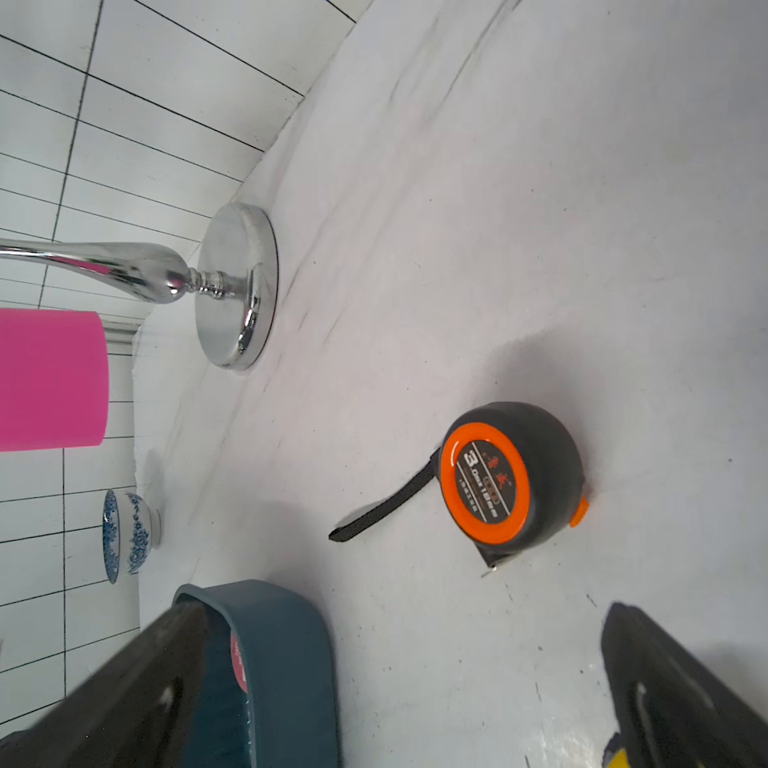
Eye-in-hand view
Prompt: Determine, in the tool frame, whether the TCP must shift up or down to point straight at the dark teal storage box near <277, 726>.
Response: Down.

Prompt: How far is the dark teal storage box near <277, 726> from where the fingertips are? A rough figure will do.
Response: 23cm.

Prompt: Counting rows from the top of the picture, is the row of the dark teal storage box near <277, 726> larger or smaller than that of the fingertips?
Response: Larger.

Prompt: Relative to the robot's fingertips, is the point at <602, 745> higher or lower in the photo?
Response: Lower.

